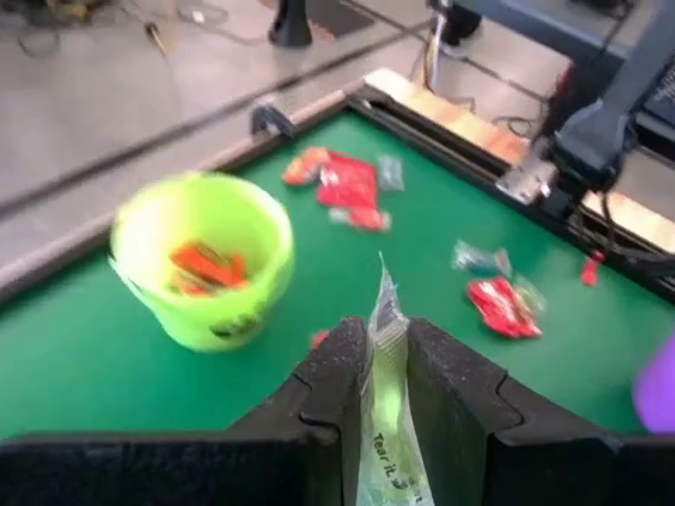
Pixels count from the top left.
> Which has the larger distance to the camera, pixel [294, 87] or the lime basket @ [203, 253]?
Pixel [294, 87]
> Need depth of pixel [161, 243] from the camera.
Around 44.3 centimetres
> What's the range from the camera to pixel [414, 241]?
Around 58.9 centimetres
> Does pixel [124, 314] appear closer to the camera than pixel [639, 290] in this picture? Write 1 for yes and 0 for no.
1
